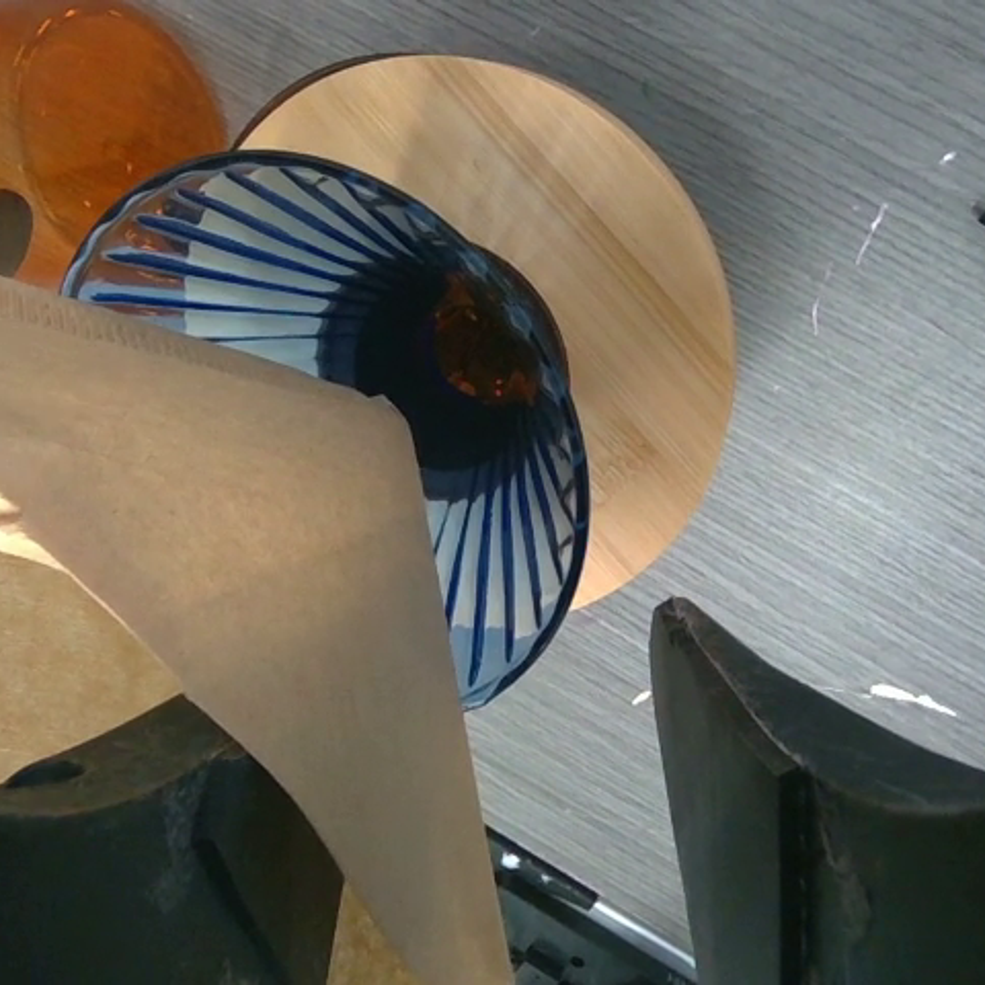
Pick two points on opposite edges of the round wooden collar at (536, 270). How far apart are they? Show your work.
Physical span ≈ 10.3 cm
Endpoints: (381, 58), (702, 495)
Apparent span = sqrt((702 - 381)^2 + (495 - 58)^2) = 542 px
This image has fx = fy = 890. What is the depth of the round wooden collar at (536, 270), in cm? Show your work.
Depth = focal length * physical span / apparent span = 890 * 10.3 / 542 = 16.9 cm
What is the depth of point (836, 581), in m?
0.28
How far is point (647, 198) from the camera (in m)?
0.16
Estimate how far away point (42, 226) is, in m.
0.23
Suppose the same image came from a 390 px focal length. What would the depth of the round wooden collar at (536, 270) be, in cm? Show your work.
Depth = focal length * physical span / apparent span = 390 * 10.3 / 542 = 7.4 cm
